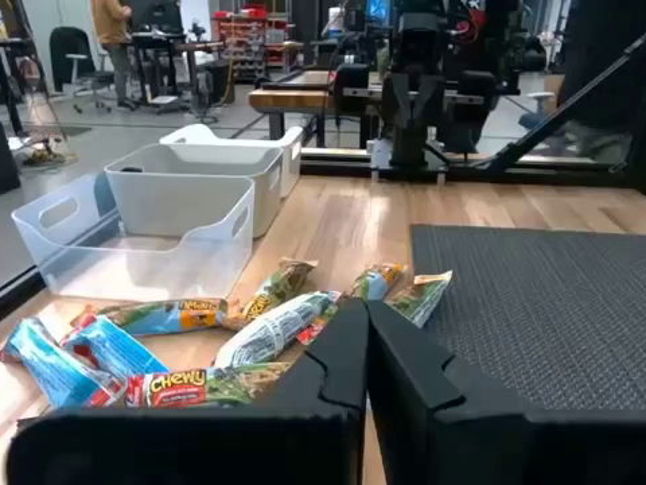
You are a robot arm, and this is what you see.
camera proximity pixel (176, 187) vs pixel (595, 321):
Pixel (595, 321)
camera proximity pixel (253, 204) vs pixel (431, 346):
Pixel (431, 346)
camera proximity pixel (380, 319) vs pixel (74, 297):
Pixel (380, 319)
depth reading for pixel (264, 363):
13 in
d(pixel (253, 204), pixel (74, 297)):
8 in
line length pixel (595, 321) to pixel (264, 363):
11 in
